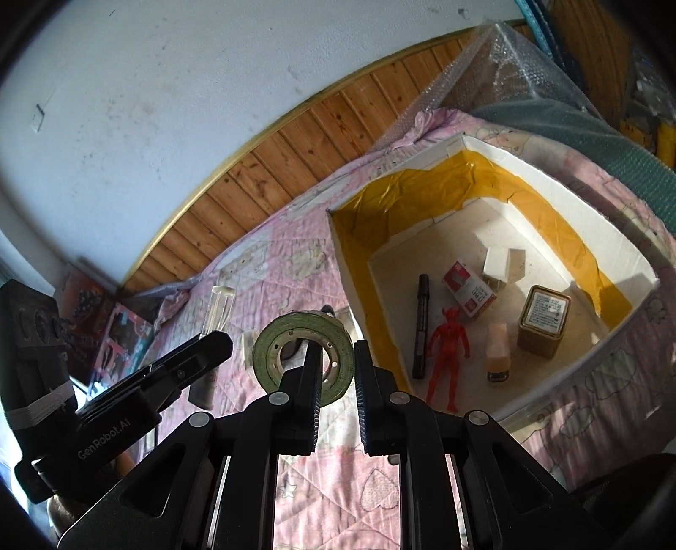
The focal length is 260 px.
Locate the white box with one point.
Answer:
[562,199]

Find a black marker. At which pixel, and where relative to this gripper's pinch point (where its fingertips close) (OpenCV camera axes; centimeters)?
[421, 326], offset (9.8, 1.5, 15.3)

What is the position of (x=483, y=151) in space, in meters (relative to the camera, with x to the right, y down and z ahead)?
(0.185, -0.160, 0.256)

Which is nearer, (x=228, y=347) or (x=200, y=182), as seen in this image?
(x=228, y=347)

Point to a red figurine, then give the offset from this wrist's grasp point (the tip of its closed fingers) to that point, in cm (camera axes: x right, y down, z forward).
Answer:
(448, 351), offset (11.9, 3.8, 12.0)

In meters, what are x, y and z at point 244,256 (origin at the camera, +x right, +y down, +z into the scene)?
(-0.260, -0.070, 0.724)

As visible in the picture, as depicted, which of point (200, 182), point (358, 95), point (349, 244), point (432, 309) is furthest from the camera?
point (200, 182)

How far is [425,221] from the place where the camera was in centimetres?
37.4

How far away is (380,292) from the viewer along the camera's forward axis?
1.185 feet

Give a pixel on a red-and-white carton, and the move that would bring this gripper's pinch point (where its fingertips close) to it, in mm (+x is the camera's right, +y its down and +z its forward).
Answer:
(469,288), offset (149, -28, 134)

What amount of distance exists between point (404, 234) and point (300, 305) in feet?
0.694

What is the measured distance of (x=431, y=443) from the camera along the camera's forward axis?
0.059 m

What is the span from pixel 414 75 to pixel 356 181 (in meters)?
0.331

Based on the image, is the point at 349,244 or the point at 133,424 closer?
the point at 133,424

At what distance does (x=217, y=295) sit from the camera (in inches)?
6.63

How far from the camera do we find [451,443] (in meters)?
0.064

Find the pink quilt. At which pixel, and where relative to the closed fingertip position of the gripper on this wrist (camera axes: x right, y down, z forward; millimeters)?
(338, 487), offset (4, 196, 97)

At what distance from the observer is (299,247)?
1.884ft

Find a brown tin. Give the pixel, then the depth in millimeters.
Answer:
[545, 322], 169 millimeters

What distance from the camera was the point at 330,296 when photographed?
0.422 metres

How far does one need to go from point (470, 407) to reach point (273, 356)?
0.204 metres

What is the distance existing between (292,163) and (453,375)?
61.7 centimetres

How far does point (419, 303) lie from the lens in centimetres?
30.5
